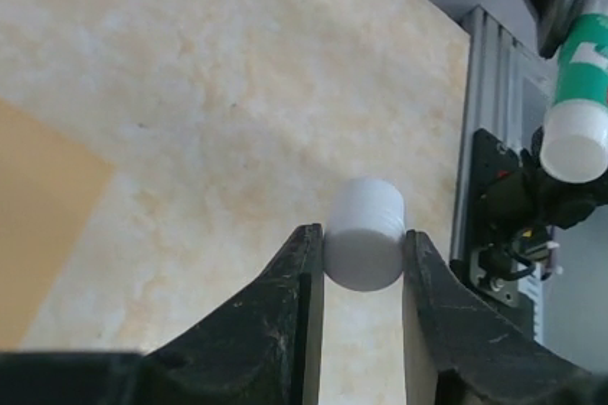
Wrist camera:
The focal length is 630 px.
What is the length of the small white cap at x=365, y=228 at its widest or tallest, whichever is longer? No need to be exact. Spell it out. One inch.
